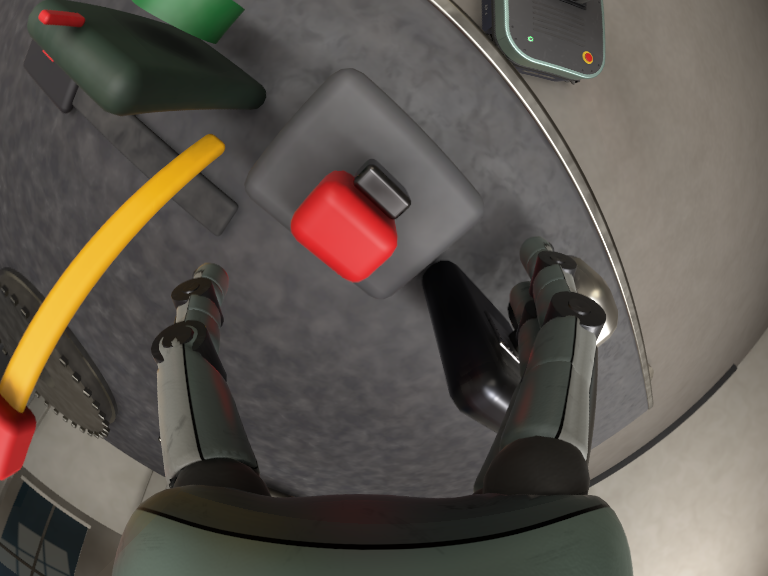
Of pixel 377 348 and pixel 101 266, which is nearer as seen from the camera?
pixel 101 266

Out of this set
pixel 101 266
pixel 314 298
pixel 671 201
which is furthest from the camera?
pixel 671 201

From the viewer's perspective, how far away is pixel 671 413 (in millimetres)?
2686

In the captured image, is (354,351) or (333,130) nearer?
(333,130)

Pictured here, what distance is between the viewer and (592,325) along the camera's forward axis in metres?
0.064

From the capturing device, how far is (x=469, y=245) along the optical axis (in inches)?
15.96

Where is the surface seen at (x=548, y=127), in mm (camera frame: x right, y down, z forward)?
(217, -212, 316)

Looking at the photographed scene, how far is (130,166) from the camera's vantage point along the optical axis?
1.022 feet

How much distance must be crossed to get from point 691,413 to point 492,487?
19.744 ft

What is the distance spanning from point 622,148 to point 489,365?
152.4 centimetres

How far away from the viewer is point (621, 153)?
104.0 cm

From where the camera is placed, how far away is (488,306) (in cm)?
39.6

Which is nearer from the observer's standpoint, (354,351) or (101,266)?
(101,266)

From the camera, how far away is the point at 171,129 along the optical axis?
295 millimetres

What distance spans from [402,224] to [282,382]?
1.382ft

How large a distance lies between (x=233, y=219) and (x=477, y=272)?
1.173ft

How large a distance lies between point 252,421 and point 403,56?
758mm

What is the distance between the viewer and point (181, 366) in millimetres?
64

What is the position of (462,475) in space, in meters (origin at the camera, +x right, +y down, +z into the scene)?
(0.253, 0.605, 0.817)

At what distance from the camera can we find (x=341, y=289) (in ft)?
1.432

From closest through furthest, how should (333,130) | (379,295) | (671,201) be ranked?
(333,130), (379,295), (671,201)

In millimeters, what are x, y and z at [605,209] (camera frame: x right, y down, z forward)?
(1121, -397, 1198)

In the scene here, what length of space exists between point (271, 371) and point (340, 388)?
136 millimetres
